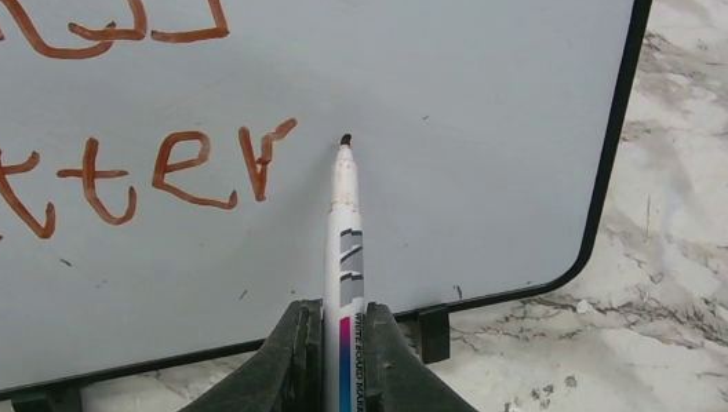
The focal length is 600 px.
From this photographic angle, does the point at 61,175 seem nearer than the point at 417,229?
Yes

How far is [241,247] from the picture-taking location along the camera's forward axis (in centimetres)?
21.1

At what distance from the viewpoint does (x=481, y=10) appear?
0.177 m

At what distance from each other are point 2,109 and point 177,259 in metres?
0.071

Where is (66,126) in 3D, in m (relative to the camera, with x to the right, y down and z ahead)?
(-0.086, -0.023, 0.173)

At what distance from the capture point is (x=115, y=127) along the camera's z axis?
0.579 feet

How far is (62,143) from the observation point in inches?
6.93

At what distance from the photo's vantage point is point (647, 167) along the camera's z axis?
1.046 feet

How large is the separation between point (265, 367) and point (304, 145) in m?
0.106

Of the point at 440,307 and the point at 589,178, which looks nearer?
the point at 589,178

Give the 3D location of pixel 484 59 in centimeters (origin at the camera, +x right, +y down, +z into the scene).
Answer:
(3.7, -4.5, 18.7)

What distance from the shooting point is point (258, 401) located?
82mm

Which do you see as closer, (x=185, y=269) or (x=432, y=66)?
(x=432, y=66)

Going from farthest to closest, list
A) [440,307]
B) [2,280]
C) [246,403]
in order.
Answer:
1. [440,307]
2. [2,280]
3. [246,403]

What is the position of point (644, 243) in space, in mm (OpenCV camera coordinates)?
(144, 19, 304)

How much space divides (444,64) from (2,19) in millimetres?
121

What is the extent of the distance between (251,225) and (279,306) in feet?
0.134

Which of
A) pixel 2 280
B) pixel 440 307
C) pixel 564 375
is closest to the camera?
pixel 2 280

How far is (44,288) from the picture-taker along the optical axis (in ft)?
0.669

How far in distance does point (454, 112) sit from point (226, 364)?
5.96 inches

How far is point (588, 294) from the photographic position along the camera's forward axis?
11.49 inches

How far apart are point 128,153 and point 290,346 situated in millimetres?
104

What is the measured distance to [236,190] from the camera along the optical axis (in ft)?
0.648
